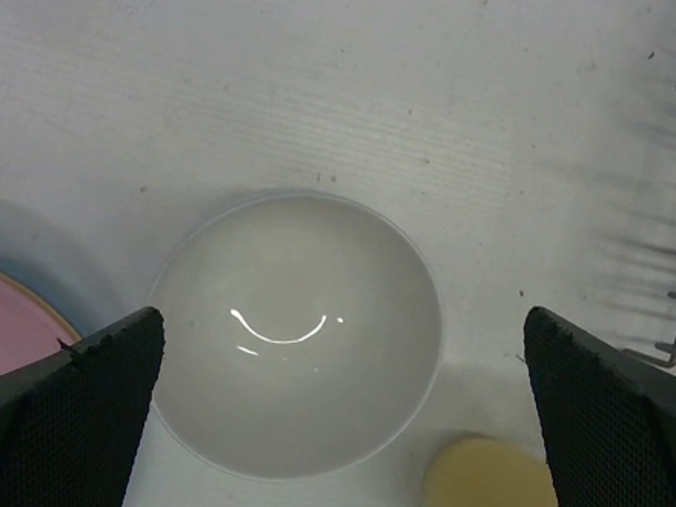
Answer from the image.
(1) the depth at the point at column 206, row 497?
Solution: 32.3 centimetres
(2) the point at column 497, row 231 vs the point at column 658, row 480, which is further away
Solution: The point at column 497, row 231
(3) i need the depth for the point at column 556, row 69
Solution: 32.8 centimetres
